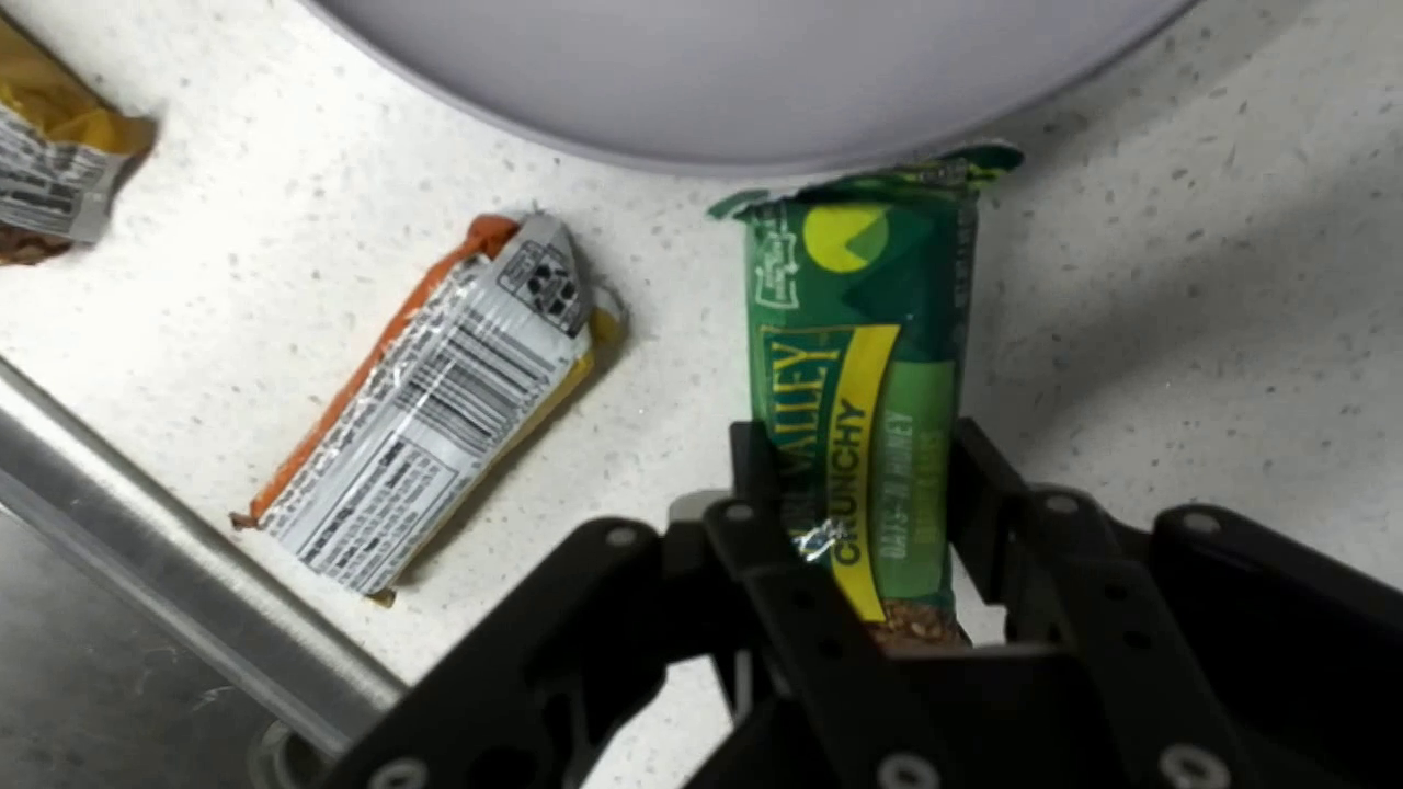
- Roughly how long would you say the orange-and-silver bar near x=428, y=407 is? (Unit: m) Roughly is fine.
- 0.11 m.
- Tell me the distance from the viewpoint to the green-wrapped bar near x=844, y=286. (Unit: m) Roughly is fine.
- 0.14 m.
- What gripper opening do I need for the orange-and-silver bar near x=428, y=407? (Unit: m) Roughly is fine.
- 0.04 m.
- If I'm looking through this camera, how far away is the gray plate near x=745, y=77? (Unit: m) Roughly is fine.
- 0.18 m.
